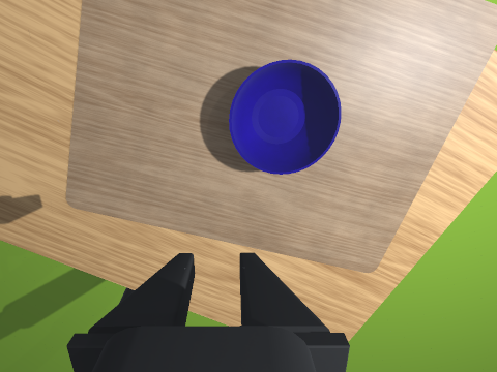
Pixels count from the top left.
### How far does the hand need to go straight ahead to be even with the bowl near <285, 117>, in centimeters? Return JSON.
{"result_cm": 24.9}

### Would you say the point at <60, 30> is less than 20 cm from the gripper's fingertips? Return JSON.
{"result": false}

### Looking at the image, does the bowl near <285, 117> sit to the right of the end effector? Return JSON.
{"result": true}

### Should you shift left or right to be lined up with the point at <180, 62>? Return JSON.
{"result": "left"}

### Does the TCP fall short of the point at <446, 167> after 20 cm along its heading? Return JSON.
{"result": true}

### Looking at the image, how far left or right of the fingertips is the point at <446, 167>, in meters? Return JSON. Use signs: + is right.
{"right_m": 0.313}

